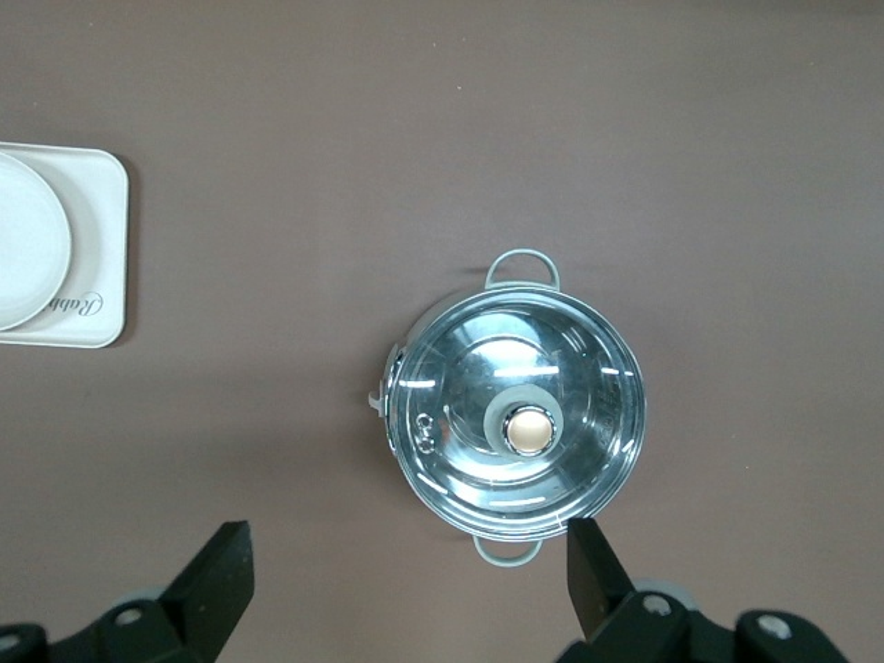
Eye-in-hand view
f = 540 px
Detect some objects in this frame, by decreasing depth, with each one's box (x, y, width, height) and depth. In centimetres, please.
- white tray: [0, 142, 128, 206]; 59.7 cm
- white plate: [0, 153, 72, 177]; 58.8 cm
- silver pot: [369, 249, 276, 317]; 44.9 cm

